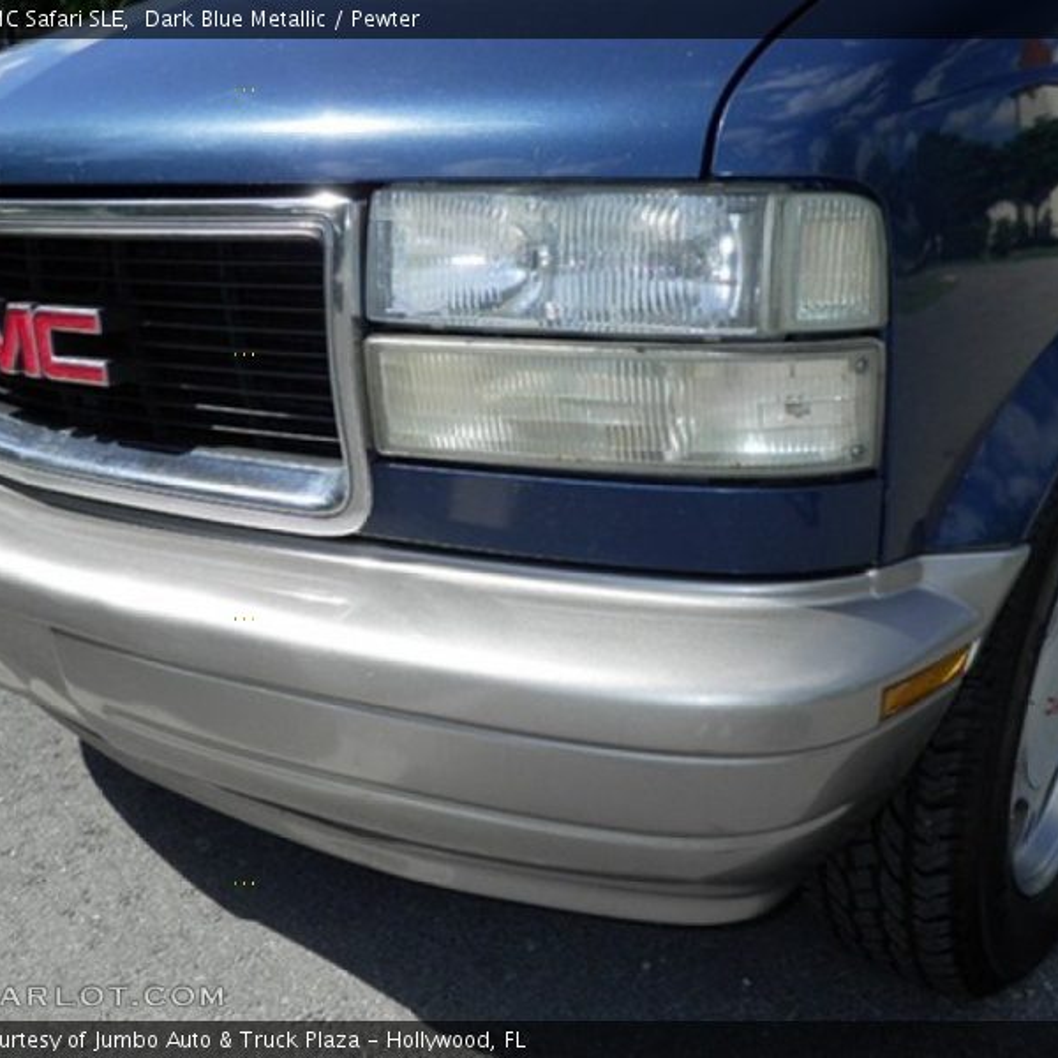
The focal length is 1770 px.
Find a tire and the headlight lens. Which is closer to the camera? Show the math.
Tire: pixel (967, 796), depth: about 178.7 cm
Headlight lens: pixel (625, 261), depth: about 154.1 cm
Depths: 154.1 < 178.7
Answer: headlight lens
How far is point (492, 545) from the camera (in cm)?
161.9
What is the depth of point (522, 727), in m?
1.560
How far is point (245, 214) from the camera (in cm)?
162.6
